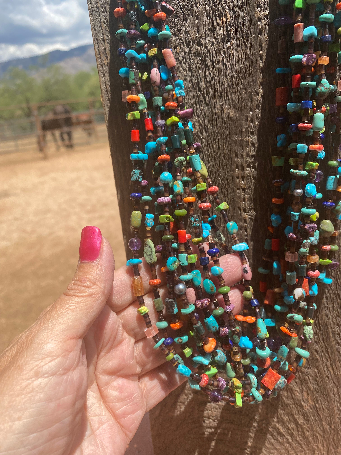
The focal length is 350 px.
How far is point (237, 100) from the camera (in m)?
0.167
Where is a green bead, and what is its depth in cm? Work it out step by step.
Location: (149, 251)
Opposite edges: (147, 238), (151, 264)
Span in pixels = sqrt((151 - 147)^2 + (264 - 238)^2) = 26 px
Physical span ≈ 1.2 cm
Distance from the camera = focal length * physical span / span in pixels = 350 * 1.2 / 26 = 16.2 cm
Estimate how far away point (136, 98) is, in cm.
15.7
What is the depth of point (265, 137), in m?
0.169
